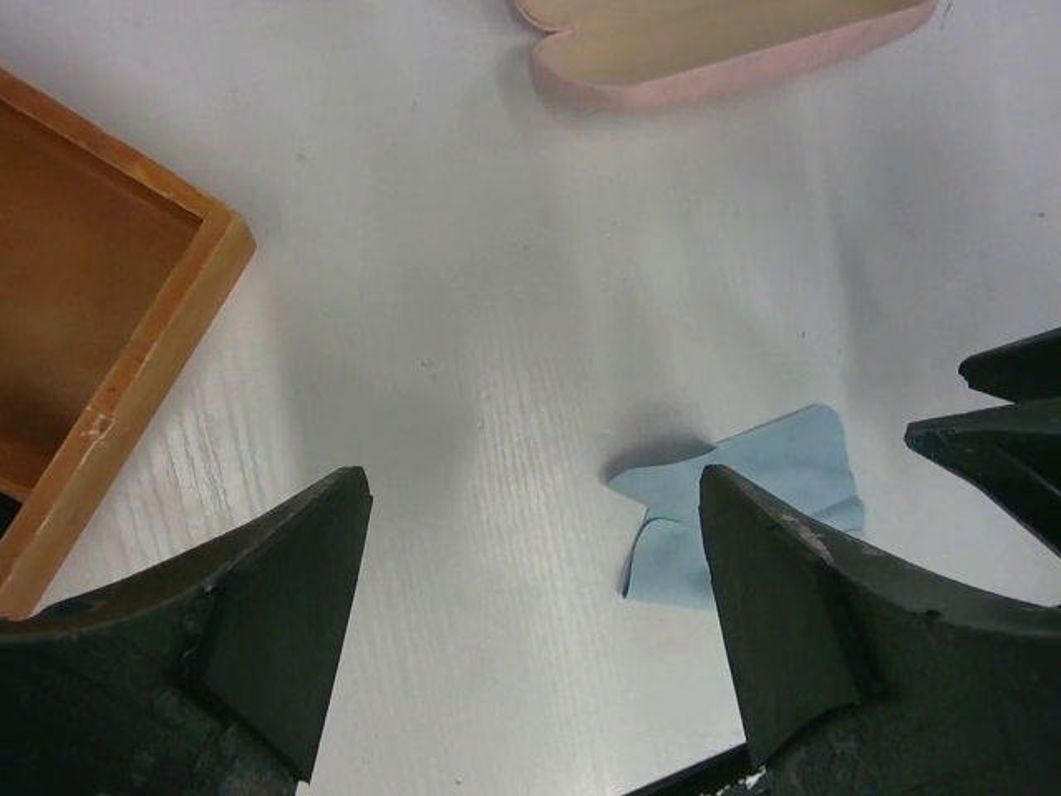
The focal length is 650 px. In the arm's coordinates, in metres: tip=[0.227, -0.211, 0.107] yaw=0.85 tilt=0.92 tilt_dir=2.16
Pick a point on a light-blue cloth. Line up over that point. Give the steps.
Light-blue cloth: at (793, 455)
Where the gripper would land: (453, 450)
Gap right in the image ≈ 0.150 m
Gap up in the image ≈ -0.008 m
Image right, in the arm's axes = (cos(yaw), sin(yaw)) = (cos(0.85), sin(0.85)) = (0.660, 0.751)
Image up, in the arm's axes = (-sin(yaw), cos(yaw)) = (-0.751, 0.660)
Move = gap right × image right + gap up × image up = 0.150 × (0.660, 0.751) + (-0.008) × (-0.751, 0.660) = (0.105, 0.107) m
Goal = tip + move = (0.227, -0.211) + (0.105, 0.107) = (0.332, -0.104) m
Length of the move = √(0.105² + 0.107²) = 0.150 m
Lined up already (within 0.02 m)? 0.150 ≥ 0.02, so no
